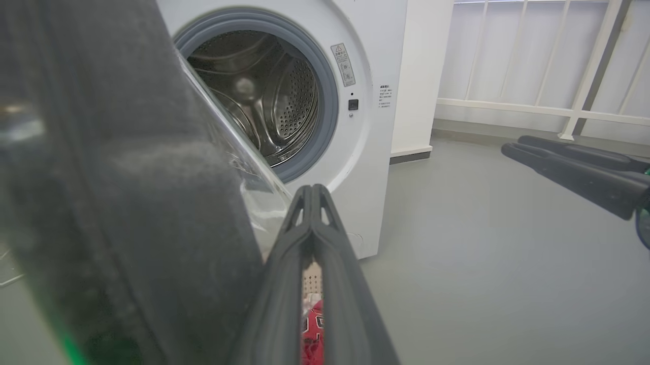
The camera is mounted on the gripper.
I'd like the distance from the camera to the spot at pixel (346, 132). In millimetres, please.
Close to 558 millimetres.

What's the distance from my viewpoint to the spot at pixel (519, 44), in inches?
The camera is 59.9 inches from the spot at pixel (519, 44).

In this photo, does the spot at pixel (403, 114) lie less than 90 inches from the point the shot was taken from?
yes

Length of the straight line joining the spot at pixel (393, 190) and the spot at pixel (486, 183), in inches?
18.1 inches

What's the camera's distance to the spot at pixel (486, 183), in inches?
Looks like 46.1 inches.

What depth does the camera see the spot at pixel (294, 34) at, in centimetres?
Somewhere near 44.1 centimetres.

